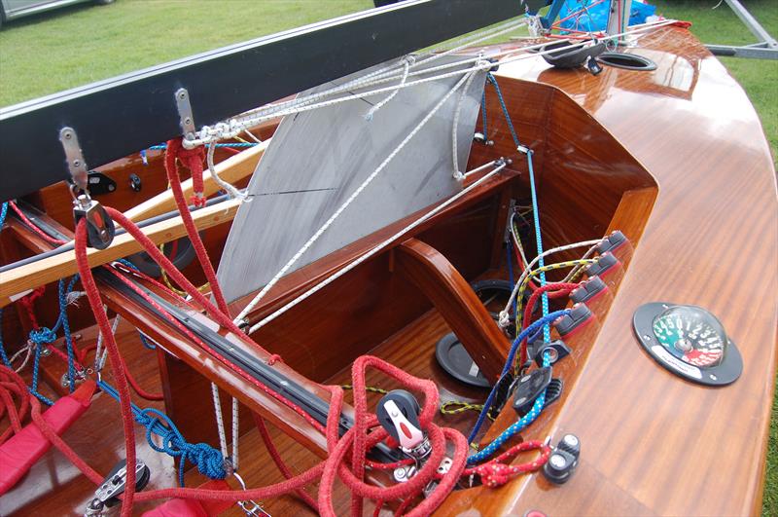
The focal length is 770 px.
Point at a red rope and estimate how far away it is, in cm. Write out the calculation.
Location: (185, 212)
Endpoints: (175, 138), (226, 315)
Apparent size = sqrt((226 - 175)**2 + (315 - 138)**2) = 184 px
Real size ~ 22.5 cm
Distance from the camera = focal length * real size / apparent size = 770 * 22.5 / 184 = 94.2 cm
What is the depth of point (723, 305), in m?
1.086
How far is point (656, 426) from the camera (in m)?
0.895
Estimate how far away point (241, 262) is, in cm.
124.1
